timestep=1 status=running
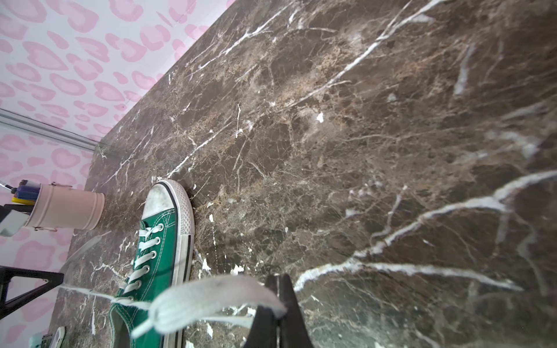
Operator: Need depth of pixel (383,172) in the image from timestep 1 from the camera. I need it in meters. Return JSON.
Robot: {"result_m": 0.167}
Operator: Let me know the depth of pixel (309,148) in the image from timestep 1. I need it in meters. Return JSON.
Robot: {"result_m": 0.213}
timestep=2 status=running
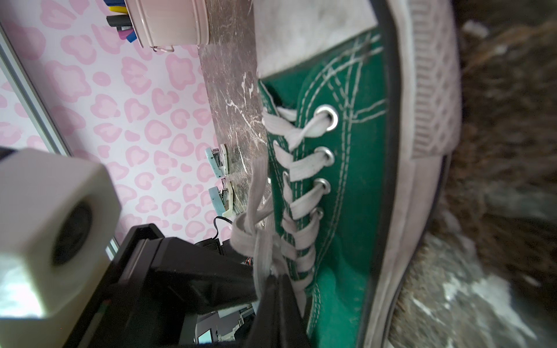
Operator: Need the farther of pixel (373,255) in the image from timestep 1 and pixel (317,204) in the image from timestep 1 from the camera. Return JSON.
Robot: {"result": "pixel (317,204) in the image from timestep 1"}
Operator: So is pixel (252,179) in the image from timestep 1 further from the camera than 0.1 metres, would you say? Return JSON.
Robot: {"result": true}
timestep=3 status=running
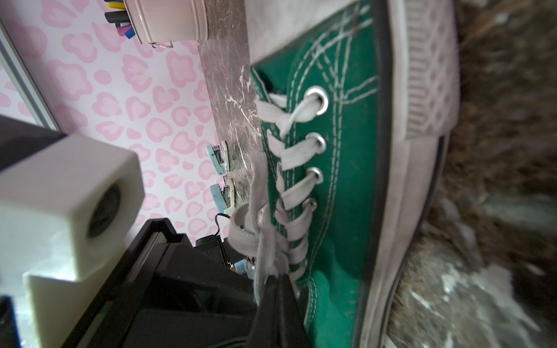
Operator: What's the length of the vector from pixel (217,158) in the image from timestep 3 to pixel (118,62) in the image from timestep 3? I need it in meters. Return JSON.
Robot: {"result_m": 0.362}
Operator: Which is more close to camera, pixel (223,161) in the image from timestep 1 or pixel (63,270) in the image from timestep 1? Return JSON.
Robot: {"result": "pixel (223,161) in the image from timestep 1"}
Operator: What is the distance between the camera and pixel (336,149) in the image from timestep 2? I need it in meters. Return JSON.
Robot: {"result_m": 0.079}
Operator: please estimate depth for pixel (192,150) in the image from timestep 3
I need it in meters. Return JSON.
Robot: {"result_m": 0.673}
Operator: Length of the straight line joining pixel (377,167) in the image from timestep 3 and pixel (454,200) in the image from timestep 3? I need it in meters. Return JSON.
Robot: {"result_m": 0.032}
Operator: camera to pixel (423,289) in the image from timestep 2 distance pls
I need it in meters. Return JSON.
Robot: {"result_m": 0.094}
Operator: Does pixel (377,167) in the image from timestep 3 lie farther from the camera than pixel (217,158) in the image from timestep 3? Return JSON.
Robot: {"result": false}
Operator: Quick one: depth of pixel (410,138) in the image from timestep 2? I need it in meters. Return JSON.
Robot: {"result_m": 0.060}
